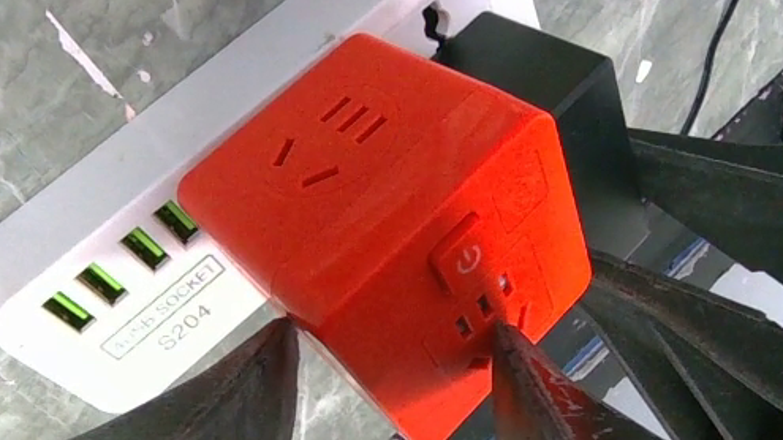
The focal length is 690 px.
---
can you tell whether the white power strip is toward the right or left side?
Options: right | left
left
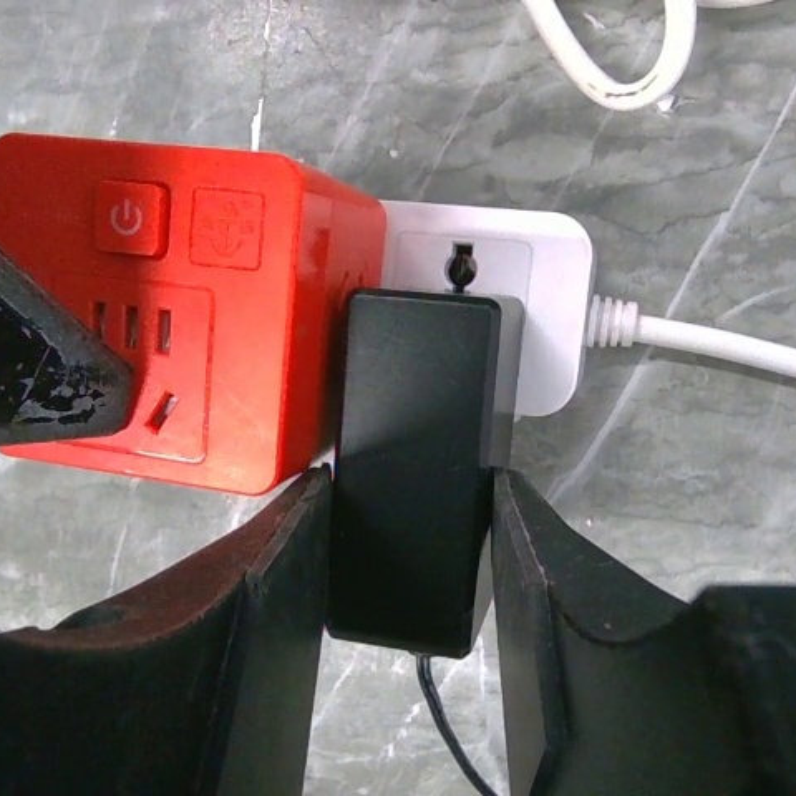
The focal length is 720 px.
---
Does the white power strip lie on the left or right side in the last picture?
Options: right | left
right
